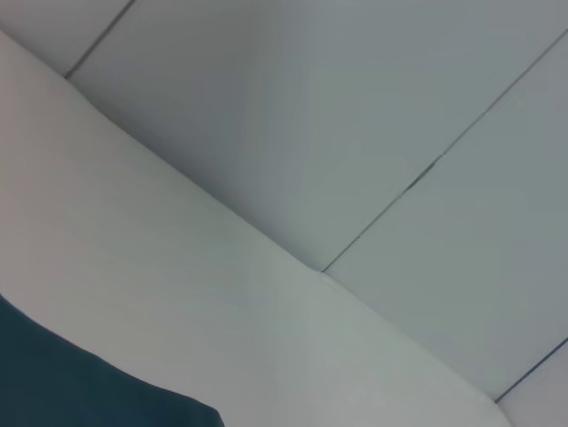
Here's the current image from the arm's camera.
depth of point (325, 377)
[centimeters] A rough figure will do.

75 centimeters

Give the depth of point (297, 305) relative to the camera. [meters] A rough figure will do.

0.85 meters

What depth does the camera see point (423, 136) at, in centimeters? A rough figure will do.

94 centimeters

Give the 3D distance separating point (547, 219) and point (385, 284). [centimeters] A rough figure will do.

23 centimeters

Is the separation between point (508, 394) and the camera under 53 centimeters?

no

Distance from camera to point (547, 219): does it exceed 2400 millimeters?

no

